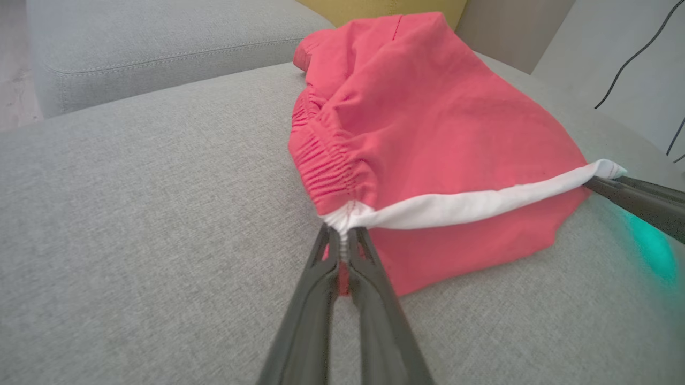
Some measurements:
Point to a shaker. This photo doesn't show any shaker.
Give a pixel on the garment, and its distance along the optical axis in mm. (428, 123), 181 mm
